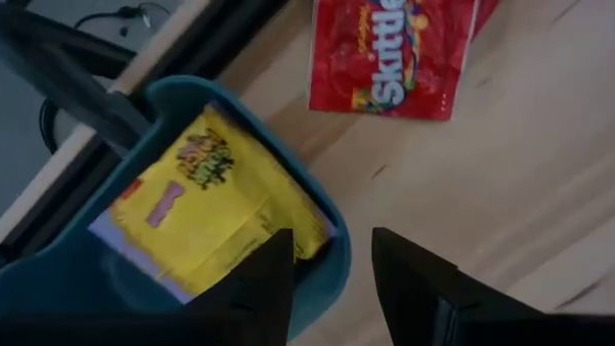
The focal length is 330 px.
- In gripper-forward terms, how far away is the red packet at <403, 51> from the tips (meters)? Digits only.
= 0.063
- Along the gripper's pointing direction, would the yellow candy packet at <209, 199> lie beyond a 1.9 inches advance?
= no
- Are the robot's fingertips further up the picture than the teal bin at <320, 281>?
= yes
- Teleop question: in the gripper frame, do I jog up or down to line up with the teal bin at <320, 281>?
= down
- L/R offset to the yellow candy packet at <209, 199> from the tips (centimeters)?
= left by 4.7
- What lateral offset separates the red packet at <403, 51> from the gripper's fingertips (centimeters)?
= right by 3.7
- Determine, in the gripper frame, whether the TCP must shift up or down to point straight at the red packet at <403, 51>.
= up
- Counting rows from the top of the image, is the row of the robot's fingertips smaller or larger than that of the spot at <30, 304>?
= smaller
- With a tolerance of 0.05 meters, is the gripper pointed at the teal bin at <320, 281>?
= yes
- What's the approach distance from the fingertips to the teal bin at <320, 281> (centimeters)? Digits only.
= 1.6
